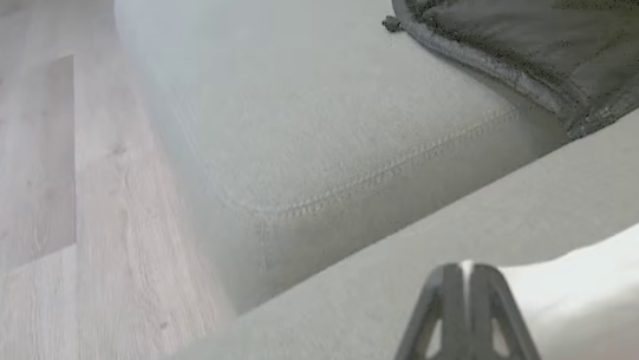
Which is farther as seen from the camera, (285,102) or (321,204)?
(285,102)

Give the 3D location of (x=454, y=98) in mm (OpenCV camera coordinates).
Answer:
(130, -80, 553)

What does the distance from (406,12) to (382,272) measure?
39.1 centimetres

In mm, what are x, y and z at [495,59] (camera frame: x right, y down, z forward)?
(169, -118, 542)

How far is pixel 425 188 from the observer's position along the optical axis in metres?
0.53

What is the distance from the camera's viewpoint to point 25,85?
2.12 m

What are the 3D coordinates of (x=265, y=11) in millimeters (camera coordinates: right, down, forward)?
(-71, -233, 841)

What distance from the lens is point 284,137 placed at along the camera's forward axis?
0.58 meters

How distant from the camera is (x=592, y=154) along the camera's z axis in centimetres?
40.1

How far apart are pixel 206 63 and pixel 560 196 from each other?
54.0cm

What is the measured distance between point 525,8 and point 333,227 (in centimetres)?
27.6

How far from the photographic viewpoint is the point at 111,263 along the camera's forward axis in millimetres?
1159

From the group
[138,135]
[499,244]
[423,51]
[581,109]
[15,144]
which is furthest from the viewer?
[15,144]

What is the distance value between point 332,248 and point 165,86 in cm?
39.7

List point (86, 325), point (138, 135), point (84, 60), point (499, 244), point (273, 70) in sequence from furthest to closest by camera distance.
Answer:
1. point (84, 60)
2. point (138, 135)
3. point (86, 325)
4. point (273, 70)
5. point (499, 244)

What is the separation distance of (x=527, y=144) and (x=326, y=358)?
0.32 meters

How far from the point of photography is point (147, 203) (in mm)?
1289

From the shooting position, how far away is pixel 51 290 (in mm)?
1155

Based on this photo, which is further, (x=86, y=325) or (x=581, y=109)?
(x=86, y=325)

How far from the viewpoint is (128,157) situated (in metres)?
1.48

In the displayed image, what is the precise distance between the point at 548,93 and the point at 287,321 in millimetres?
310

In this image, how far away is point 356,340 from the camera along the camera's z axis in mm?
328

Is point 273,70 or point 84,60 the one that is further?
point 84,60
